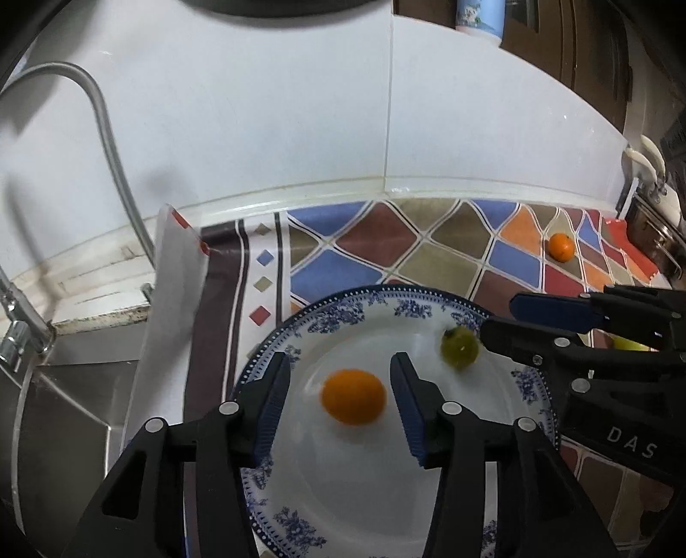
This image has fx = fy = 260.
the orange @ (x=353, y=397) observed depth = 5.2 in
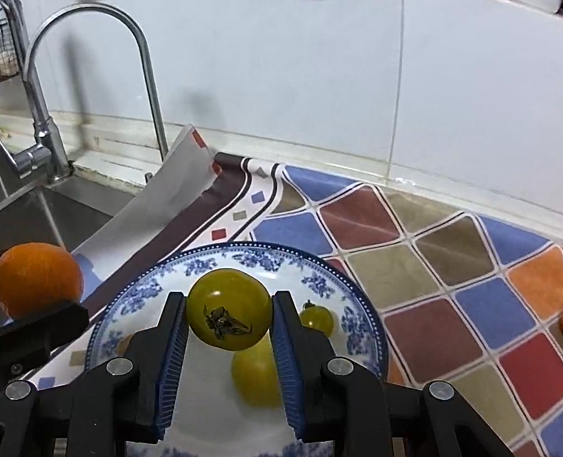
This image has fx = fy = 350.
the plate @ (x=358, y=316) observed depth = 10.1 in
